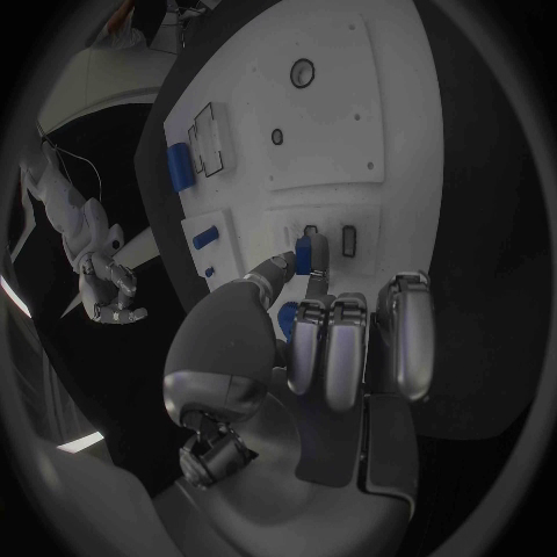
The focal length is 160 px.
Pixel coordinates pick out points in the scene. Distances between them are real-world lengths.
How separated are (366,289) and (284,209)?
105mm

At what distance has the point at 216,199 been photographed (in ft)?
0.69

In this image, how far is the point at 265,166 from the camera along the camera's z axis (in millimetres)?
142

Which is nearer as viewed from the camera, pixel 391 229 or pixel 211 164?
pixel 391 229

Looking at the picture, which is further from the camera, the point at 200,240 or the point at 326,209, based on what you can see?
the point at 200,240

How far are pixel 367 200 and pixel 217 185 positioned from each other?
0.19 meters

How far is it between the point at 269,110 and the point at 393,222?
134 millimetres

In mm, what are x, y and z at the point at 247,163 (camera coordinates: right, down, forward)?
(-38, -105, 158)

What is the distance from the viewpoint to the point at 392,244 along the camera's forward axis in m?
0.12

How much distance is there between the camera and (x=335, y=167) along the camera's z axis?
10.9 centimetres

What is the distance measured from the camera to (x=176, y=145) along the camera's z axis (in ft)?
0.57

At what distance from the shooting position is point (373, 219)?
11.1cm

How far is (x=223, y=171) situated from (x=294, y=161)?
0.295ft

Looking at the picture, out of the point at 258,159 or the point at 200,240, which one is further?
the point at 200,240

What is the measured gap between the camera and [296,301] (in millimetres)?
216

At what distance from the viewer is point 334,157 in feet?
0.35

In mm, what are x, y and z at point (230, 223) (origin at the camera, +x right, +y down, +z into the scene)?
(-71, -63, 210)
